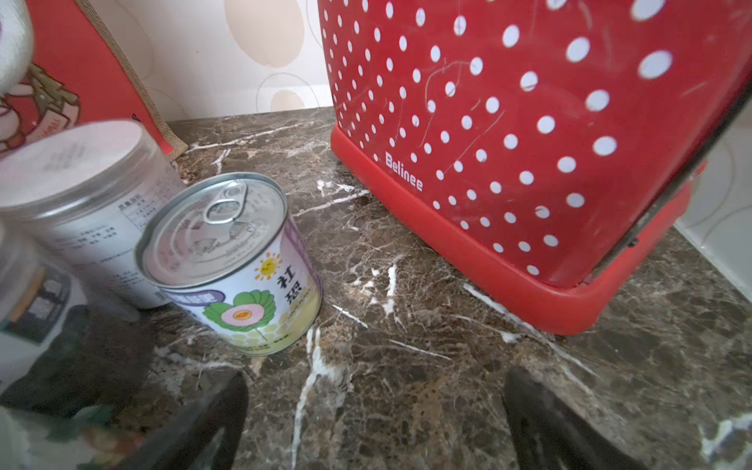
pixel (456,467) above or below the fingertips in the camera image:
below
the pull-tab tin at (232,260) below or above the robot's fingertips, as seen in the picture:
above
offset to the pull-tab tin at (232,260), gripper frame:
2.6 inches left, 0.9 inches up, 1.6 inches forward
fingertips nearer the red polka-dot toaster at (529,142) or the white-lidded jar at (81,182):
the red polka-dot toaster
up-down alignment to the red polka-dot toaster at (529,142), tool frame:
2.8 inches up
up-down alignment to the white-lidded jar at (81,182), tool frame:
2.0 inches up
